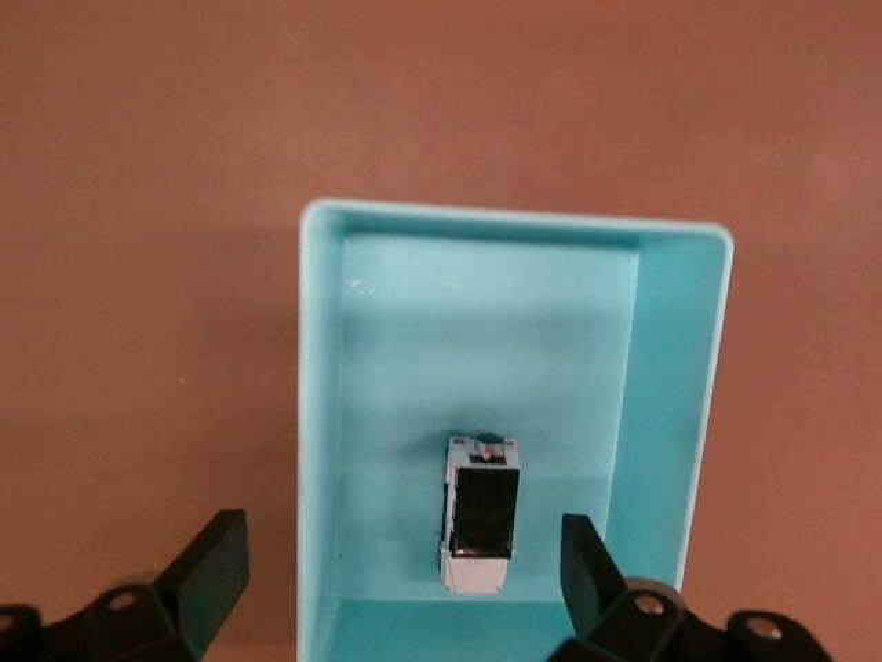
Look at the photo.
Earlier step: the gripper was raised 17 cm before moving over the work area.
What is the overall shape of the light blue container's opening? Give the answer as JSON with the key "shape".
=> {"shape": "rectangle with rounded corners"}
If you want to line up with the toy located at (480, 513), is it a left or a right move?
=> Right for the toy located at (480, 513).
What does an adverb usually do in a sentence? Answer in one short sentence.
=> An adverb usually modifies a verb, an adjective or another adverb.
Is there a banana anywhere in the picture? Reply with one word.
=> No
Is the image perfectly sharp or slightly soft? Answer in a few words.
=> Slightly soft and grainy
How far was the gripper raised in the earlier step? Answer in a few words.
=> 17 cm
